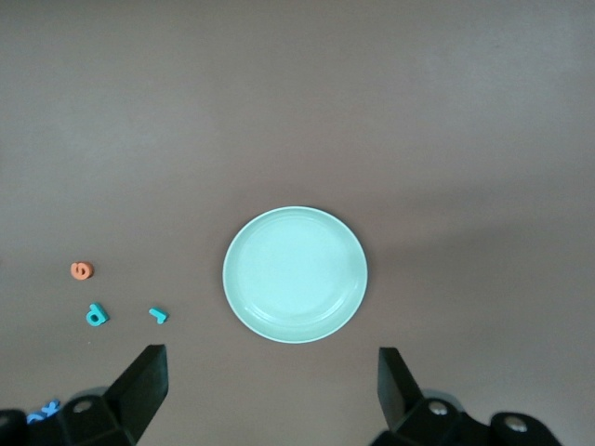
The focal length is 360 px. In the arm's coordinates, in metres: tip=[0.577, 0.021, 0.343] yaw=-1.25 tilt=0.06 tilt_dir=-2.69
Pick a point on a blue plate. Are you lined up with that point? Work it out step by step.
Blue plate: at (296, 268)
Going straight down, the gripper lands at: (287, 225)
Offset right in the picture: about 0.011 m
Offset up in the picture: about -0.064 m
Picture right, in the arm's axes = (cos(yaw), sin(yaw)) = (cos(-1.25), sin(-1.25)) = (0.315, -0.949)
Picture up, in the arm's axes = (-sin(yaw), cos(yaw)) = (0.949, 0.315)
Move = offset right * picture right + offset up * picture up = 0.011 * (0.315, -0.949) + (-0.064) * (0.949, 0.315) = (-0.057, -0.031) m
New position = tip + move = (0.577, 0.021) + (-0.057, -0.031) = (0.520, -0.010) m
Distance to move = sqrt((-0.057)^2 + (-0.031)^2) = 0.065 m
Lined up (within 0.02 m)? 0.065 >= 0.02, so no
